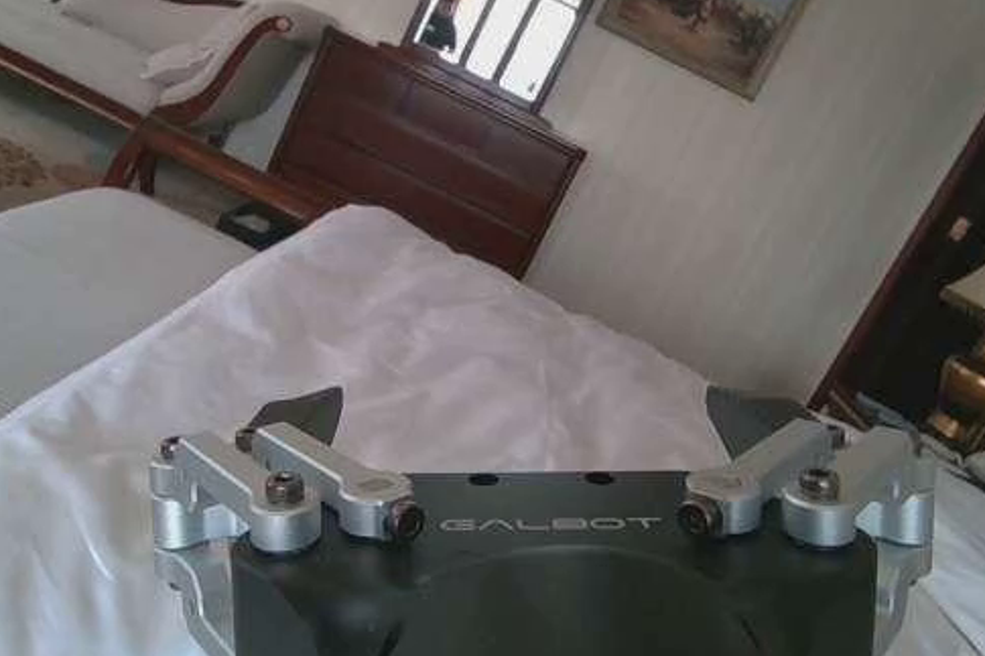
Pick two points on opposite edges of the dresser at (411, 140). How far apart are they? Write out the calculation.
Actual size ≈ 115.5 cm
Endpoints: (302, 93), (559, 204)
Size in the image = √((559 - 302)² + (204 - 93)²) = 280 px
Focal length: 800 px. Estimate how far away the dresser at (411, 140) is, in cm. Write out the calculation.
Depth = focal length · actual size / size in the image = 800 · 115.5 / 280 = 330.0 cm
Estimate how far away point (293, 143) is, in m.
3.330
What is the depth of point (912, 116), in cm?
362.1
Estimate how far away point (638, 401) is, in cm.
138.5
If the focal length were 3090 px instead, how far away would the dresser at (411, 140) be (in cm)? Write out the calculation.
Depth = focal length · actual size / size in the image = 3090 · 115.5 / 280 = 1274.6 cm
